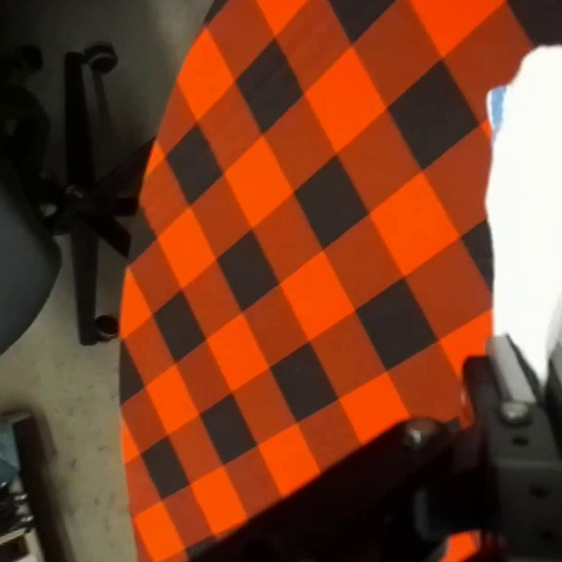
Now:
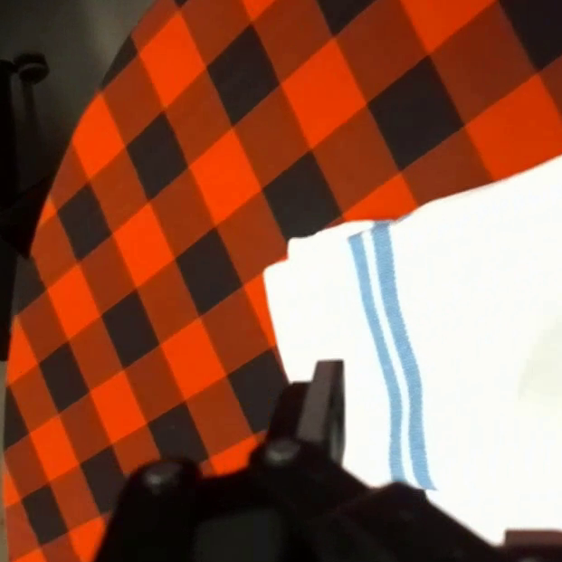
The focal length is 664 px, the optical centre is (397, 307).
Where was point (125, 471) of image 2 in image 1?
[247, 418]
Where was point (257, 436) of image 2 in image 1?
[395, 375]
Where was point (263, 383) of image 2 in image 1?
[394, 315]
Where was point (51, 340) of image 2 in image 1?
[164, 290]
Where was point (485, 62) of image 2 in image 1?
out of view
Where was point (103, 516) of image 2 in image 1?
[226, 466]
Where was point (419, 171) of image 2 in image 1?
out of view
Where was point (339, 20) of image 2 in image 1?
out of view
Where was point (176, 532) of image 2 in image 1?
on the gripper
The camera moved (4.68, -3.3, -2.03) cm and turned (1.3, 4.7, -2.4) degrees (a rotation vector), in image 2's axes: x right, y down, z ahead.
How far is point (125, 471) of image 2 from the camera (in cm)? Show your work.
Same point in image 1: (247, 418)
Lens distortion: small
Without the rotation = (247, 418) rotated by (-1.3, -4.7, 2.4) degrees = (183, 429)
Disparity in x = 183 - 125 = 58 px
Pixels from centre = 183 - 397 = -214 px
Depth = (focal length × move right - pixels from centre × move ahead) / disparity = (664 × 4.68 - (-214) × (-2.03)) / 58 = (3107.52 - 434.42) / 58 = 2673.1 / 58 = 46.1 cm
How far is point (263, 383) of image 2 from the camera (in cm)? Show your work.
Same point in image 1: (394, 315)
Lens distortion: small
Without the rotation = (394, 315) rotated by (-1.3, -4.7, 2.4) degrees = (339, 329)
Disparity in x = 339 - 263 = 76 px
Pixels from centre = 339 - 397 = -58 px
Depth = (focal length × move right - pixels from centre × move ahead) / disparity = (664 × 4.68 - (-58) × (-2.03)) / 76 = (3107.52 - 117.74) / 76 = 2989.78 / 76 = 39.3 cm
